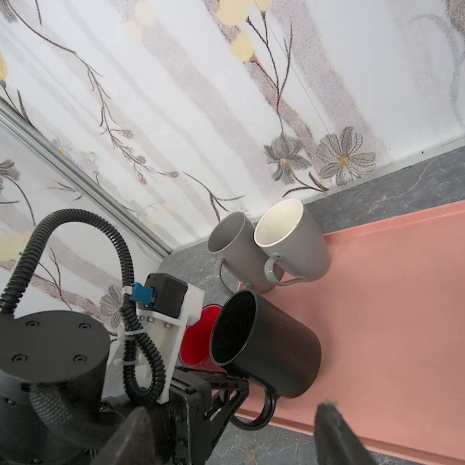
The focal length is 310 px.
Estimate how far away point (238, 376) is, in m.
0.318
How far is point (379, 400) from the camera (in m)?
0.306
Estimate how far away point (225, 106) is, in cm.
56.2
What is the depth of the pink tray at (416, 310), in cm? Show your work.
Actual span ~ 27.1 cm
Edges: (372, 223), (422, 462)
Apparent span = sqrt((422 - 372)**2 + (462 - 223)**2) = 244 px
Depth = focal length * actual span / apparent span = 310 * 27.1 / 244 = 34.4 cm
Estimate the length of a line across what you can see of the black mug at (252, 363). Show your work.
Actual span ~ 11.7 cm
Edges: (211, 335), (299, 395)
Apparent span = sqrt((299 - 211)**2 + (395 - 335)**2) = 107 px
